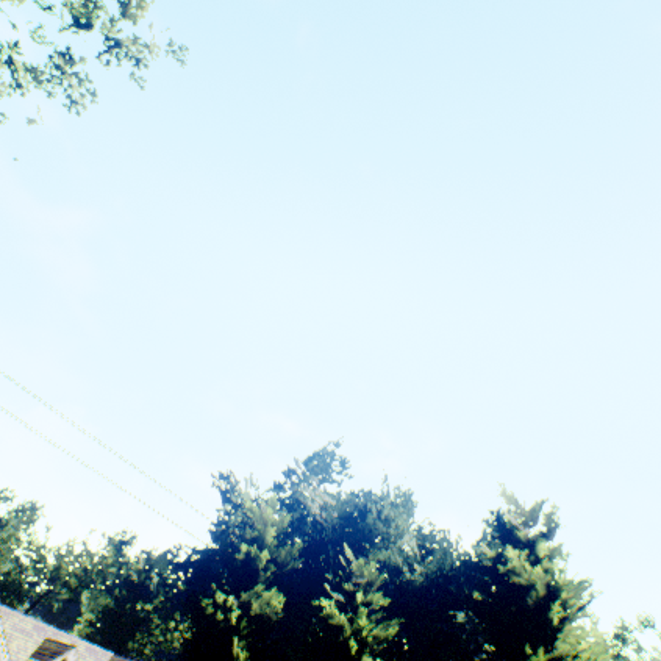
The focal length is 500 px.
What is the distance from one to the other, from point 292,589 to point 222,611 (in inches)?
147

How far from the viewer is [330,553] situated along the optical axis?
694 inches

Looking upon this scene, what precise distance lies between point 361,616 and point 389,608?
5.03 m

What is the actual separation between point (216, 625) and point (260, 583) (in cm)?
154

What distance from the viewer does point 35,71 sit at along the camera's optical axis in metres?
12.9

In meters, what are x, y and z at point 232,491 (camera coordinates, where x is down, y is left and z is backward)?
(6.75, 4.22, -22.05)

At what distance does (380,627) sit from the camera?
1420 centimetres

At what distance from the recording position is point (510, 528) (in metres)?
12.5

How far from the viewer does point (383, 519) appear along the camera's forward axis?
19.4 meters

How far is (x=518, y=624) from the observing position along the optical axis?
11051mm

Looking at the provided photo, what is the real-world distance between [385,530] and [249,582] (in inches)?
212

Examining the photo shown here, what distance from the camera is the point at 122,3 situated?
14.2 m

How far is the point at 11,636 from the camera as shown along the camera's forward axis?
3879 centimetres

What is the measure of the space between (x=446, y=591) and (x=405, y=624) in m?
1.63

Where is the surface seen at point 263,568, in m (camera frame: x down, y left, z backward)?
(7.14, 2.06, -15.94)

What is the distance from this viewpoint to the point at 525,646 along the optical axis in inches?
407

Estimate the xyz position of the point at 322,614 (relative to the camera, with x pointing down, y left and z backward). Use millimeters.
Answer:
(6993, 204, -13138)
